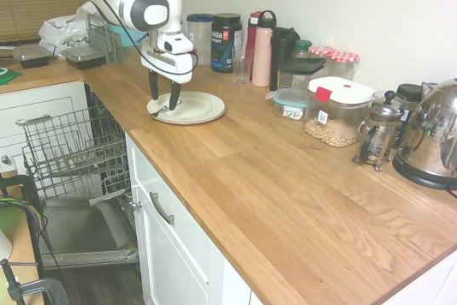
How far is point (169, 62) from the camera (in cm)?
91.0
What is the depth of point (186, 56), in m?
0.880
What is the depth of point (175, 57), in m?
0.868
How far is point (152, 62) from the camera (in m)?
0.967
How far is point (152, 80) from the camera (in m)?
1.008
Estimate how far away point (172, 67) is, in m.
0.900
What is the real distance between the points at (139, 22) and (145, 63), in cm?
21.4
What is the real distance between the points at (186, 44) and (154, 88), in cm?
19.8
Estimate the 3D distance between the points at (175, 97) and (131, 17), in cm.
26.0
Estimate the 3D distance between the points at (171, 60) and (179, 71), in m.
0.046
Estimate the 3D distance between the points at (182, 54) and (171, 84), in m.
0.097
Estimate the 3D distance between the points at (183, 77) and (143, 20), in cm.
17.8
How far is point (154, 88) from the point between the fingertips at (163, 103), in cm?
5.3
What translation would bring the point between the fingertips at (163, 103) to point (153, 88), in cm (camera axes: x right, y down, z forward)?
-3.1, -4.4, 0.4
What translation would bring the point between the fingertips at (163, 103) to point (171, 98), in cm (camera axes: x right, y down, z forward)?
2.6, -0.7, -5.6
